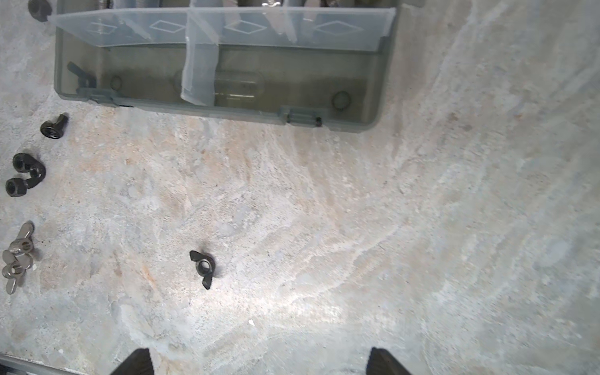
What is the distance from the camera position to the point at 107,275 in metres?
0.284

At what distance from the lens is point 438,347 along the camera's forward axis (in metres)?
0.244

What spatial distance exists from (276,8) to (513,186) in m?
0.219

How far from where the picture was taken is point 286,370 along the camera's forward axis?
0.259 m

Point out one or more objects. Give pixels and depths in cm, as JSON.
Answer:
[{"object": "box", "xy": [302, 73], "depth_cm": 25.4}]

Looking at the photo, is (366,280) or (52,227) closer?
(366,280)

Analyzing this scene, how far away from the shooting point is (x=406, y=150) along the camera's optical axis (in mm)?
246

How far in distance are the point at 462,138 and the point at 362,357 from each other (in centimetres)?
19.7

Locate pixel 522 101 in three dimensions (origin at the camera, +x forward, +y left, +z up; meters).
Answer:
(0.236, -0.163, 0.059)

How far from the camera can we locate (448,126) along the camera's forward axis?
0.242m

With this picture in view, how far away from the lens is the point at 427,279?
244 millimetres

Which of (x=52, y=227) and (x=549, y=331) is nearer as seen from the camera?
(x=549, y=331)

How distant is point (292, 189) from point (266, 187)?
2.6 cm

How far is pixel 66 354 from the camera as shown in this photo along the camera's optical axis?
0.964ft

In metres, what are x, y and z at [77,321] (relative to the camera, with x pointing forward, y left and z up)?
(0.291, 0.285, -0.160)

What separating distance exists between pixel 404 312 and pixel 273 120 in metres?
0.194

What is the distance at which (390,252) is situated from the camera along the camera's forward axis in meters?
0.248
